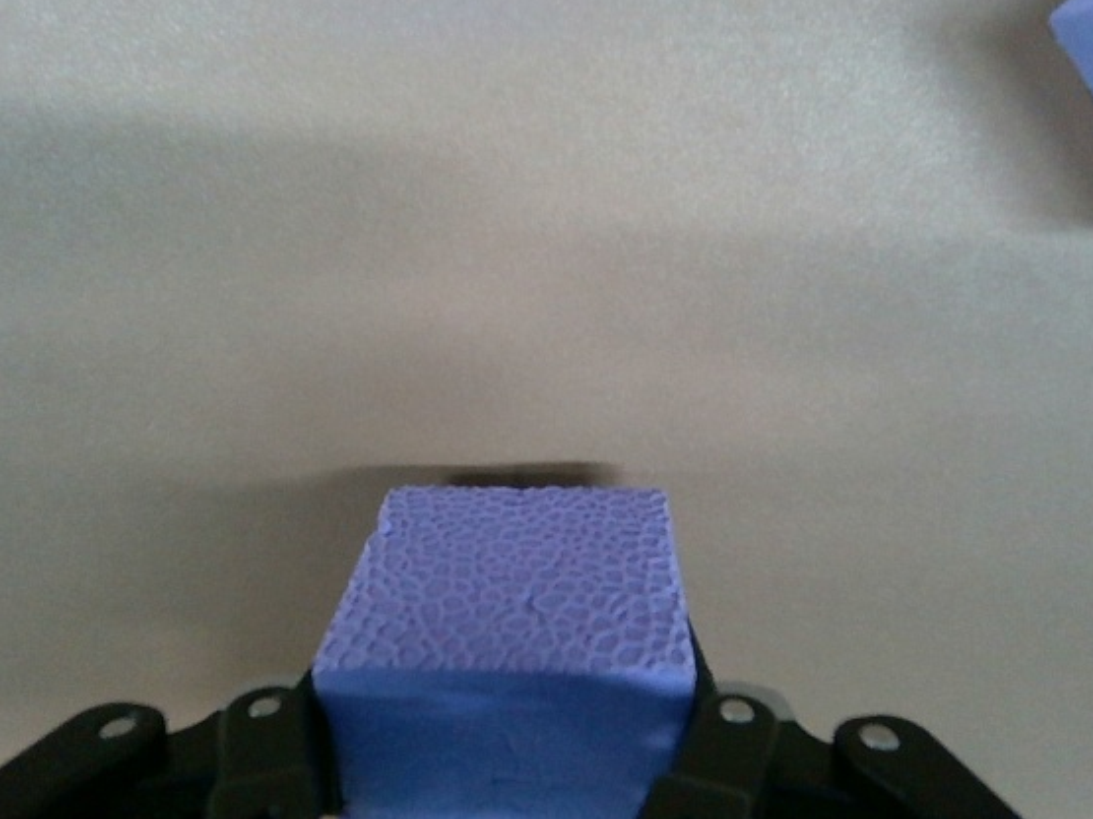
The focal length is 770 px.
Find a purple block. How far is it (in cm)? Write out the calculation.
Location: (505, 666)
Edge pixels: (316, 663), (694, 663)
Size in the image = 694 − 316 = 378 px
True size ≈ 5.8 cm
Distance from the camera = focal length × true size ÷ size in the image = 770 × 5.8 ÷ 378 = 11.8 cm
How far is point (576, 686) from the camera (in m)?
0.115
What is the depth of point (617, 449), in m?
0.182
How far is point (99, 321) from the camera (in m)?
0.164
